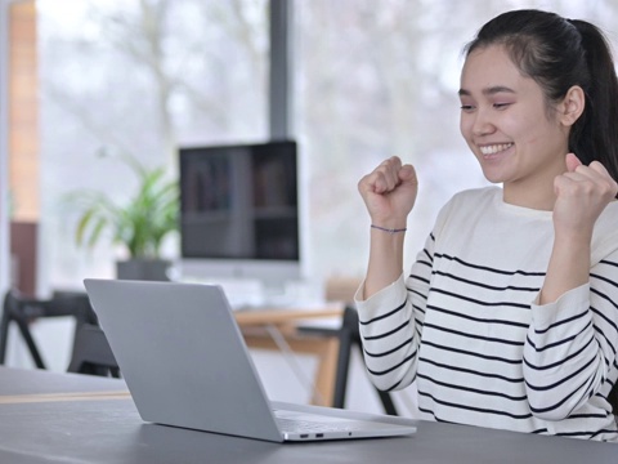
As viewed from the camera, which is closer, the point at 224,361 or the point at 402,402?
the point at 224,361

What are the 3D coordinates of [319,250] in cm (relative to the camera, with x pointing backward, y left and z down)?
(-491, -4, 7)

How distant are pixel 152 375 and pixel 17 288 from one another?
379 cm

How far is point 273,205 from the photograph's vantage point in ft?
14.5

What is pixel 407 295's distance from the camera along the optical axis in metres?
1.99

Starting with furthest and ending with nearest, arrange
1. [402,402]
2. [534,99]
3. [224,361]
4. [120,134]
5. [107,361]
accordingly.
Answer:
[120,134] → [402,402] → [107,361] → [534,99] → [224,361]

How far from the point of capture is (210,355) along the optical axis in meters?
1.43

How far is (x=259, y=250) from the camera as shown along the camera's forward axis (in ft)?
14.7

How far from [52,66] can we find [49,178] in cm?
51

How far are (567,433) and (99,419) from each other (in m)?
0.60

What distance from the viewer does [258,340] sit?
4.43 metres

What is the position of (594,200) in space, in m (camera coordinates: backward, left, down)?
(-1.64, -0.34, -0.04)

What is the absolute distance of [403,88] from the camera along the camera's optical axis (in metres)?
4.60

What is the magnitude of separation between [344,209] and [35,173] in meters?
1.86

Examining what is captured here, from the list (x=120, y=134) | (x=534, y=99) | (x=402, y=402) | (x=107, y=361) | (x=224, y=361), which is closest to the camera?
(x=224, y=361)

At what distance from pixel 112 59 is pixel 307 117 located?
3.52 feet

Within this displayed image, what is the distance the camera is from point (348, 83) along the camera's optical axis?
477 centimetres

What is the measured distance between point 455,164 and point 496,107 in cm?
264

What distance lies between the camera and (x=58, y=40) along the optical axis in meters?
5.79

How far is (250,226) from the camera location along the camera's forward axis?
4.51 m

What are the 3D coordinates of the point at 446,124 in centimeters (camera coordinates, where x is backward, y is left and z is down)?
(-449, -45, -36)

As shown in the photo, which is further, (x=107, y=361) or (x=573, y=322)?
(x=107, y=361)

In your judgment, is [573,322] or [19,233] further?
[19,233]
